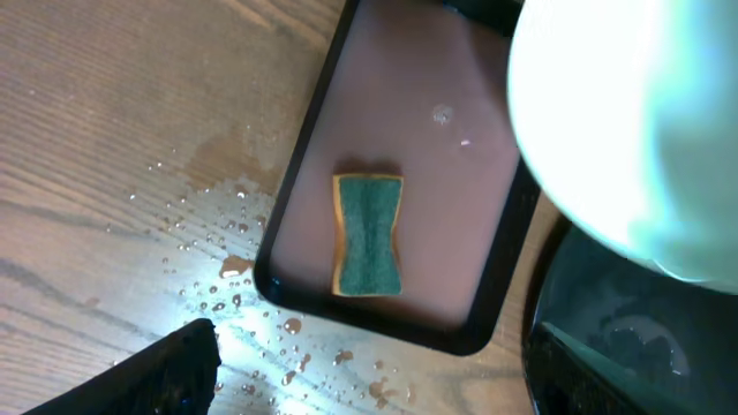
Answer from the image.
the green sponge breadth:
4.5 cm.
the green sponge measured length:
9.2 cm.
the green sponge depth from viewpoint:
28.0 cm.
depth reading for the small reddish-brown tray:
30.4 cm.
